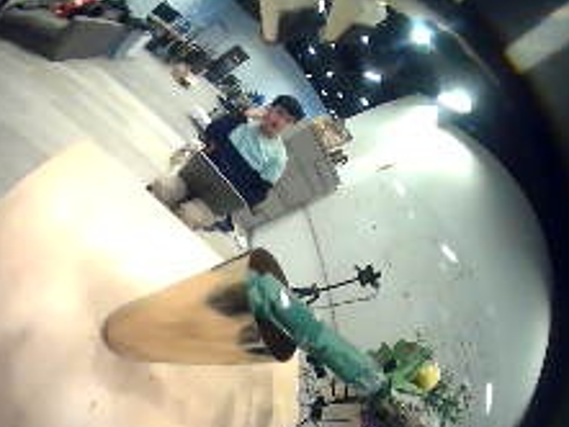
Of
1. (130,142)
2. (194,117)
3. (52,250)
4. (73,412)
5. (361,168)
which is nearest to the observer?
(73,412)

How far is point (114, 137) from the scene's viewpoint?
1.18 m

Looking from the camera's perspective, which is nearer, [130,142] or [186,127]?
[130,142]

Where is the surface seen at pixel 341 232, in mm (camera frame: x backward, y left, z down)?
(-1994, -557, 168)

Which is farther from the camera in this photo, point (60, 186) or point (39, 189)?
point (60, 186)

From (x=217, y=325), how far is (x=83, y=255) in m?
0.28

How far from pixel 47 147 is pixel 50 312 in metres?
1.30

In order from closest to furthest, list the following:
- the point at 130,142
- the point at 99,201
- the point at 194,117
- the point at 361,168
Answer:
the point at 99,201 → the point at 130,142 → the point at 361,168 → the point at 194,117

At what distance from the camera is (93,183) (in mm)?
273

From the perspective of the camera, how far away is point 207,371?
0.32 metres

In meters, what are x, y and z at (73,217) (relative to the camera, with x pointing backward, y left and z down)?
(-0.202, 0.347, -0.024)

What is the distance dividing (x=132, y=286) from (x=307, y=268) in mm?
1728

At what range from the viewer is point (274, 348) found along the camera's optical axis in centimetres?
15.3

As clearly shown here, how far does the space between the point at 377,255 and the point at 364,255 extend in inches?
4.38

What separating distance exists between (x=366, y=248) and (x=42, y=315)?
195.0 centimetres

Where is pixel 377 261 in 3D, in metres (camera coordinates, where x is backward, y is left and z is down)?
(-1.595, -0.778, 0.335)

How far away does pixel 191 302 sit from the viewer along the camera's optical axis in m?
0.13

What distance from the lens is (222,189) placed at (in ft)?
2.69

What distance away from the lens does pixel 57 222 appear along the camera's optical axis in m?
0.17

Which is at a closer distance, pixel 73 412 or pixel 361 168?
pixel 73 412

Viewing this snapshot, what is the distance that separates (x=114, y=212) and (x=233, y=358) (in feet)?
1.22

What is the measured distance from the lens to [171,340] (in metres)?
0.13

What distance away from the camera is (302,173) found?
2.31 metres
